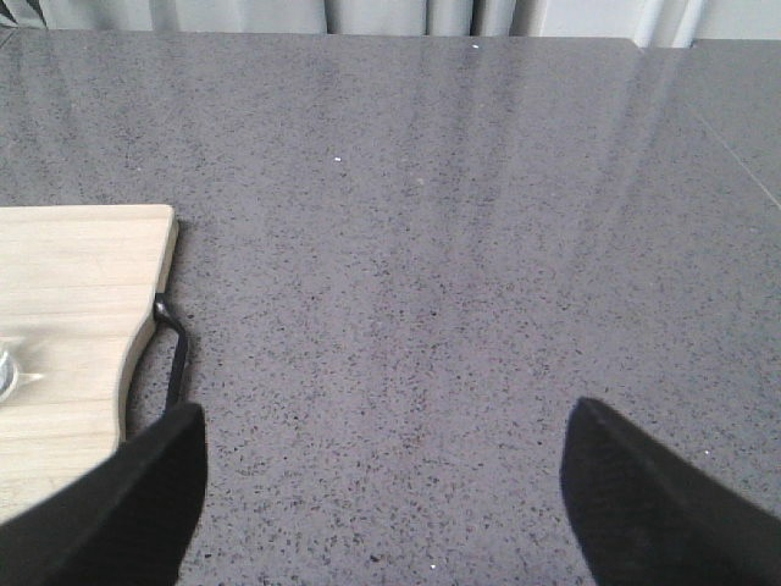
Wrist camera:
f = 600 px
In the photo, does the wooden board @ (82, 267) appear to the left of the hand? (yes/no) yes
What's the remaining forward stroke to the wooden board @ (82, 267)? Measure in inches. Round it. Roughly 9in ahead of the tips.
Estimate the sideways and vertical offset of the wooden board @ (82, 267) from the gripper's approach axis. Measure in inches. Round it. You'd move 7in left and 2in down.
